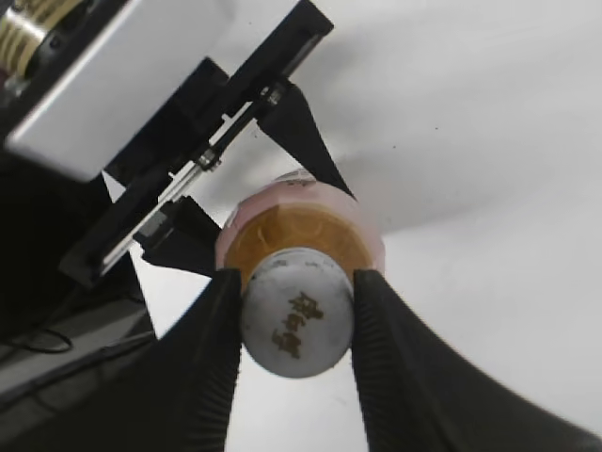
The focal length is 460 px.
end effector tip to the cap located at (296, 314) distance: 0.022 m
